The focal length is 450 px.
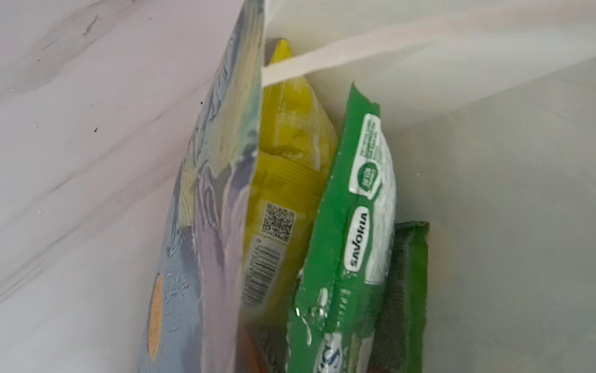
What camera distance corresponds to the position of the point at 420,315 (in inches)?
10.17

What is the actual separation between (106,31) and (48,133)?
3.71 inches

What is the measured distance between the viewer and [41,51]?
33.0 centimetres

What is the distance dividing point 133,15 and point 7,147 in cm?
14.4

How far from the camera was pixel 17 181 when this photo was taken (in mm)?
310

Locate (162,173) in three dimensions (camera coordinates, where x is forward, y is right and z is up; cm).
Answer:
(34.4, -10.9, 1.0)

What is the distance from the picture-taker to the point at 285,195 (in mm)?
186

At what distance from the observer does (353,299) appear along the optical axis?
17.9 cm

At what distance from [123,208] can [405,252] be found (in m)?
0.204

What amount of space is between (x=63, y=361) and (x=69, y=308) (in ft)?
0.108

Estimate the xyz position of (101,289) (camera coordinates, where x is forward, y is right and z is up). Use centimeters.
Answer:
(31.8, -14.6, -7.0)

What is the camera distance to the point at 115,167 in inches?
13.12

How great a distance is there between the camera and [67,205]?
1.044ft

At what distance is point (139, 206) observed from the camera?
33.4cm
